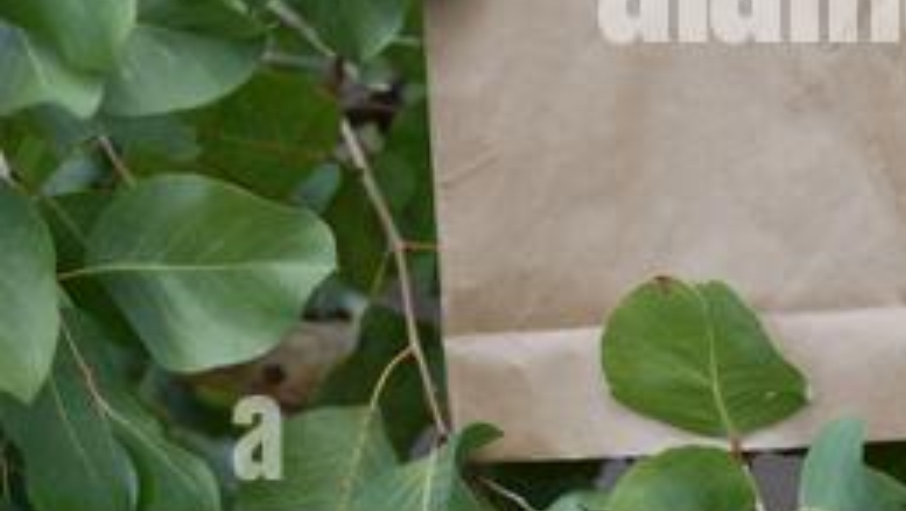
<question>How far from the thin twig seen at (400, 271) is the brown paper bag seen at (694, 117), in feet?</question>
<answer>0.7 feet</answer>
